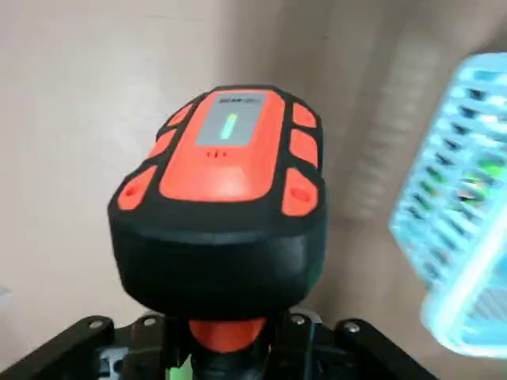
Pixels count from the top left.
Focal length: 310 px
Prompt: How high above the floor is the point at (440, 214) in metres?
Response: 0.097

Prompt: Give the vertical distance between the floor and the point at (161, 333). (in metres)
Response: 0.301

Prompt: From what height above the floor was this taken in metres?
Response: 0.371

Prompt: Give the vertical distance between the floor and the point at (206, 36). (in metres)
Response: 0.000

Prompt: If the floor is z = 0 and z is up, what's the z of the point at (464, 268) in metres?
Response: 0.178

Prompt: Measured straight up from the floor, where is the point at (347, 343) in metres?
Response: 0.307

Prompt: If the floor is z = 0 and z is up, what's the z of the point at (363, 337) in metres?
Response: 0.308

